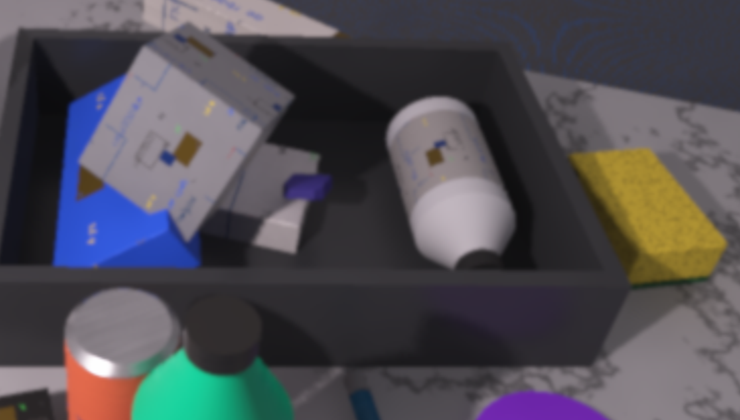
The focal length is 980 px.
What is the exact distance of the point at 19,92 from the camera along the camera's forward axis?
0.645 meters

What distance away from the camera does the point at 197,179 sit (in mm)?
566

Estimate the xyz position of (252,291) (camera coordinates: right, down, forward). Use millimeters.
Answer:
(-67, 46, 557)

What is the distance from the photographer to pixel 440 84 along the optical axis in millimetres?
793

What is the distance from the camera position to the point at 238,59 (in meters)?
0.603

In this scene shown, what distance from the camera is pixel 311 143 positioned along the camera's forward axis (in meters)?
0.774

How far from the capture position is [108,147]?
56.9cm

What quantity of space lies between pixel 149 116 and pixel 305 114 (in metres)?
0.247

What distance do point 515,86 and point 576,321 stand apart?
0.203 meters

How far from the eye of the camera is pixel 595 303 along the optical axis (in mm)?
612

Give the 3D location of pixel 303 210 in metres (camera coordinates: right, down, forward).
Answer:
(-0.046, 0.000, 0.675)

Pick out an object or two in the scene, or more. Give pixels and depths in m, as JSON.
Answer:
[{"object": "box", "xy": [185, 126], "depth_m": 0.554}, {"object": "can", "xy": [106, 388], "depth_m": 0.427}]

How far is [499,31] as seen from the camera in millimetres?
2823
